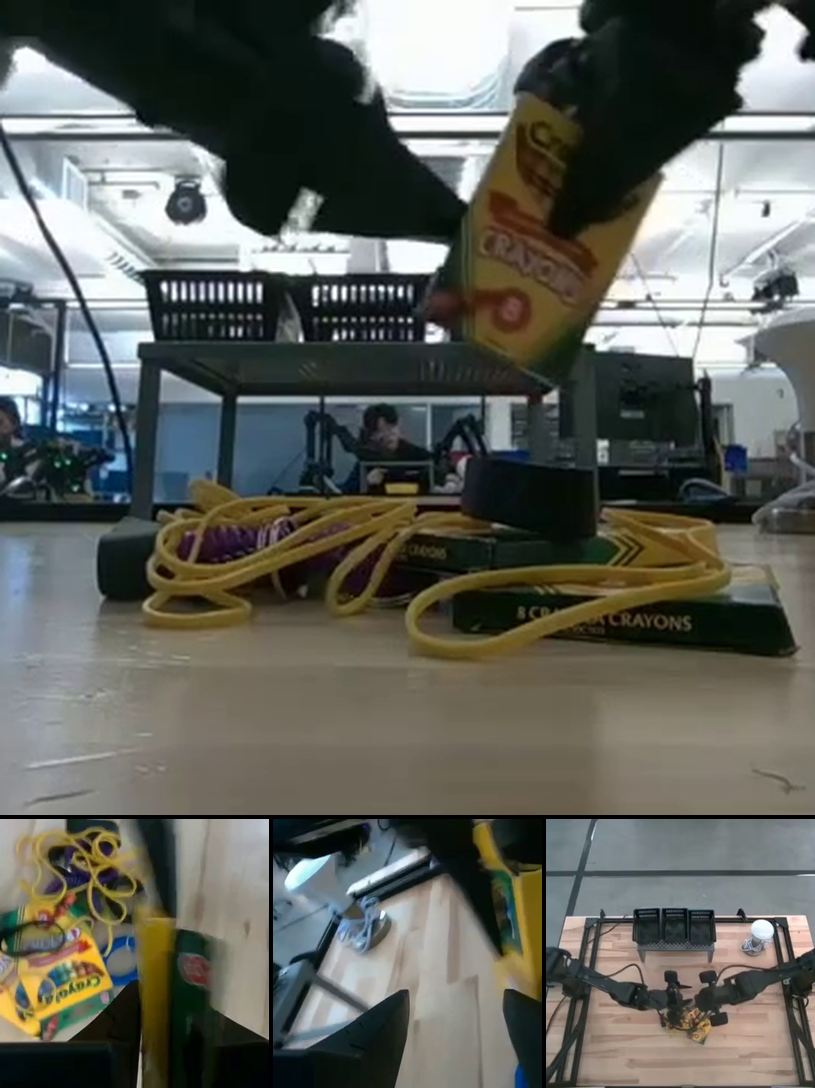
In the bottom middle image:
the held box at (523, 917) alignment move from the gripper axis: 2.0 cm right, 4.0 cm up
